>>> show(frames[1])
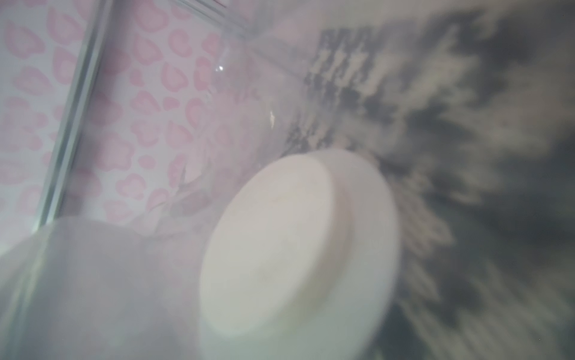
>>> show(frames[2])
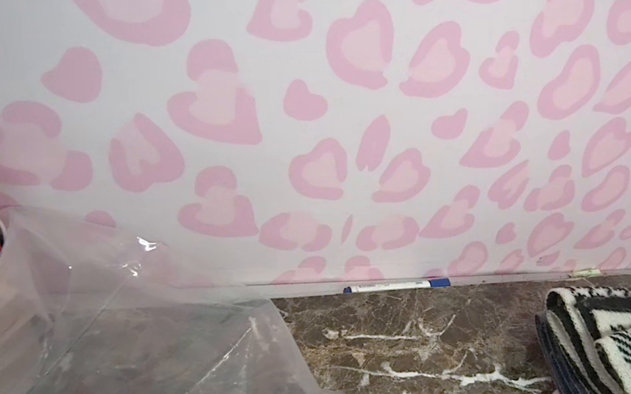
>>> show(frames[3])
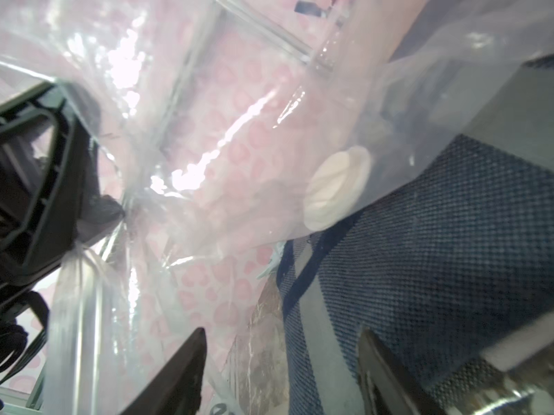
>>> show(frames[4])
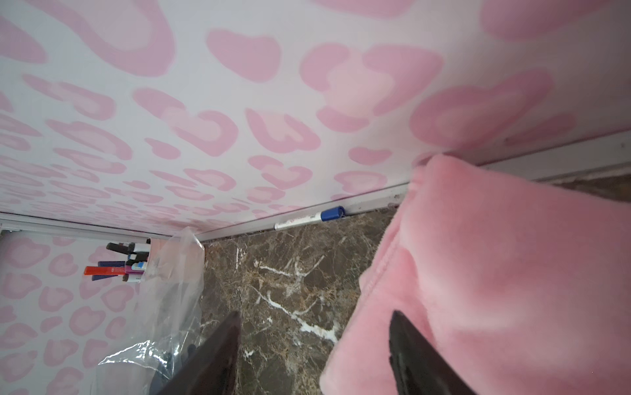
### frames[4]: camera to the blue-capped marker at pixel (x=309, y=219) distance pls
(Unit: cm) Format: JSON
{"value_cm": 32.1}

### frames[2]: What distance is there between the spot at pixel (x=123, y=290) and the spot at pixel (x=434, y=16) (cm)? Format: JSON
{"value_cm": 35.1}

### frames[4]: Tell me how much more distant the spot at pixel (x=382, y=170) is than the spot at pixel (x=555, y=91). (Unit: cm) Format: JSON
{"value_cm": 10.1}

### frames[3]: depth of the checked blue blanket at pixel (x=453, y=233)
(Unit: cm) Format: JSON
{"value_cm": 9.9}

